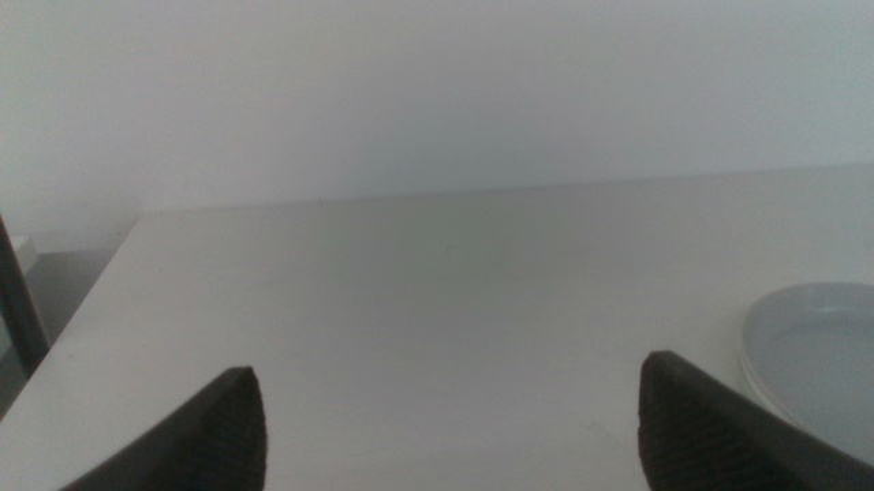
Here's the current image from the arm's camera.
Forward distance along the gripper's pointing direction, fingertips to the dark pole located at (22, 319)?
roughly 27.4 centimetres

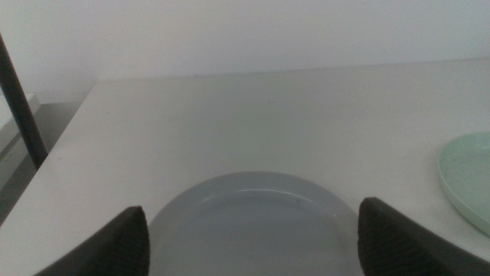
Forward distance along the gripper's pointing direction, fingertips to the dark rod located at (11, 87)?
roughly 28.3 centimetres

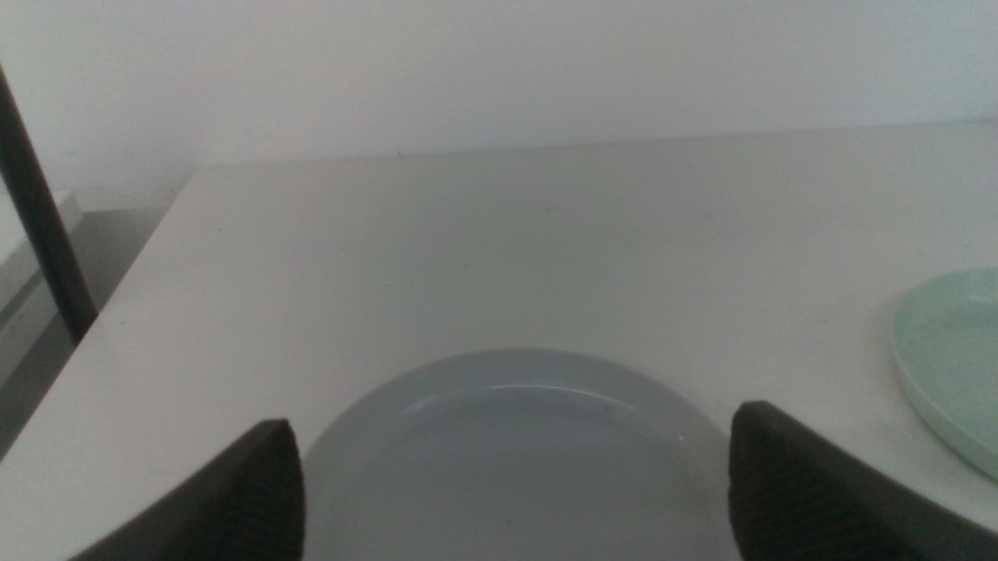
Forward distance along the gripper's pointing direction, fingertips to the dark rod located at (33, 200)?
roughly 28.6 centimetres

